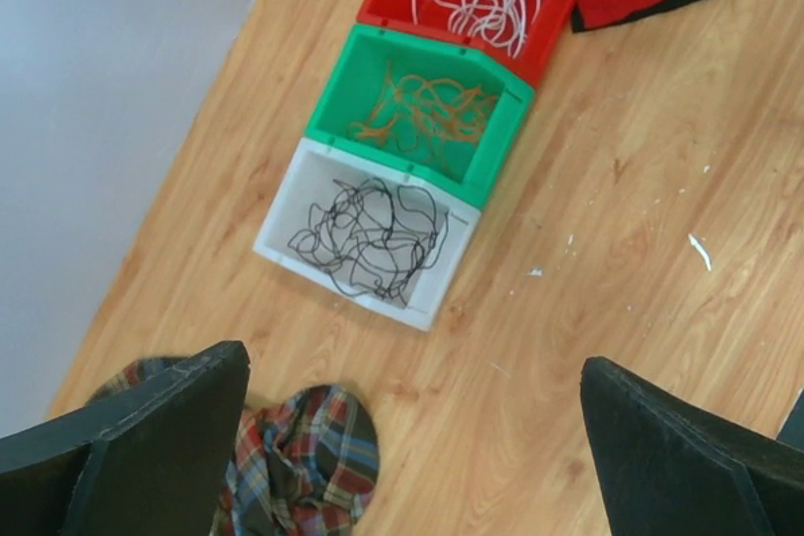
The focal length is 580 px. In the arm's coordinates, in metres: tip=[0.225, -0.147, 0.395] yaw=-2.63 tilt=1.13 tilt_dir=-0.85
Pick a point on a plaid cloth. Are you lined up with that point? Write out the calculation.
Plaid cloth: pixel (302, 469)
Spot straight below the gripper: (597, 398)
Offset right in the image ~ -0.270 m
Offset up in the image ~ -0.070 m
Image right, in the arm's axes = (cos(yaw), sin(yaw)) = (cos(-2.63), sin(-2.63)) = (-0.872, -0.490)
Image up, in the arm's axes = (-sin(yaw), cos(yaw)) = (0.490, -0.872)
Move = offset right * image right + offset up * image up = -0.270 * (-0.872, -0.490) + (-0.070) * (0.490, -0.872) = (0.201, 0.193) m
New position = tip + move = (0.225, -0.147) + (0.201, 0.193) = (0.426, 0.046) m
Length of the move = sqrt(0.201**2 + 0.193**2) = 0.279 m
Lined up (within 0.02 m)? 0.279 >= 0.02, so no
